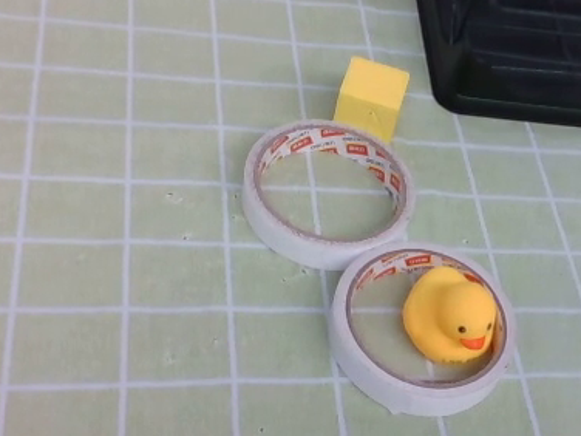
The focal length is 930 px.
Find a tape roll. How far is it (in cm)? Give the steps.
Position in the image: (387, 385)
Endpoints: (329, 330), (515, 330)
Span in the image = 515 - 329 = 186 px
Physical span ≈ 9.5 cm
Depth = focal length × physical span / span in the image = 930 × 9.5 / 186 = 47.5 cm
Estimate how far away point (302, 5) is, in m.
0.617
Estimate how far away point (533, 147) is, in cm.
58.8
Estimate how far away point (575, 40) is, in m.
0.622
